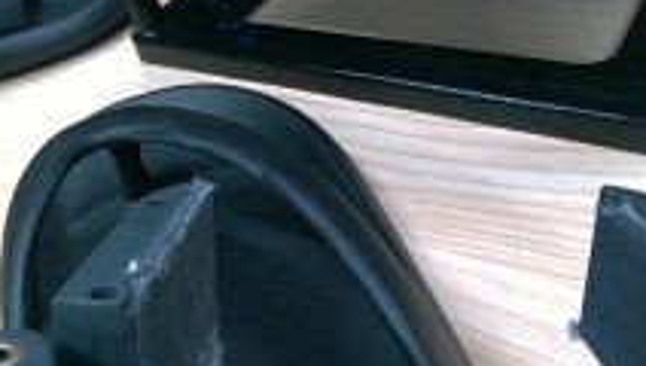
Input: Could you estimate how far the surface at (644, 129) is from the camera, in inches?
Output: About 8.5 inches.
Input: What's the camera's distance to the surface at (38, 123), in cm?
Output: About 32.4 centimetres.
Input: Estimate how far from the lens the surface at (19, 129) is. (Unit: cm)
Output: About 32.4 centimetres.
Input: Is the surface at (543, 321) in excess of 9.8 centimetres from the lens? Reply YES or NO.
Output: YES.
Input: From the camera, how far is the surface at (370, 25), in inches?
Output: About 12.7 inches.
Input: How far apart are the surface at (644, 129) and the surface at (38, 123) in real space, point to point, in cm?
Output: About 26.6 centimetres.
